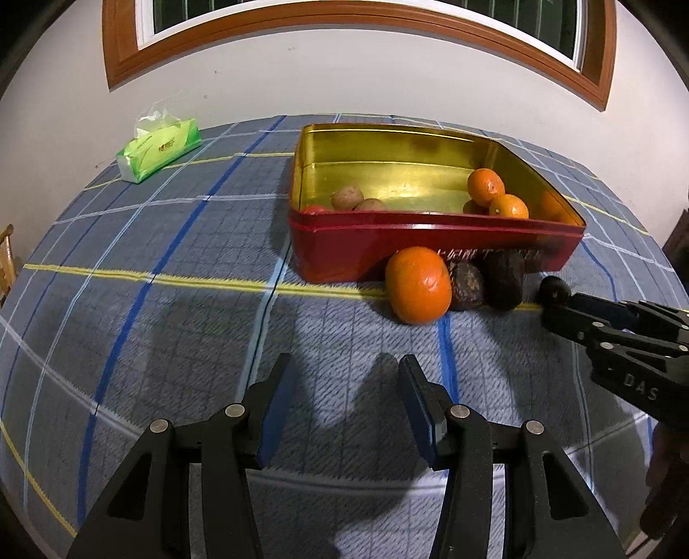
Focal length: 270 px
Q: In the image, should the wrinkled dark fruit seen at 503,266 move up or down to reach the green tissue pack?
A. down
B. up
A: B
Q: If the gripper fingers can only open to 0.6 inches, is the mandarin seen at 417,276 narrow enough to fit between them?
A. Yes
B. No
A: B
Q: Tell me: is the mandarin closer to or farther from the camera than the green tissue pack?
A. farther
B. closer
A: B
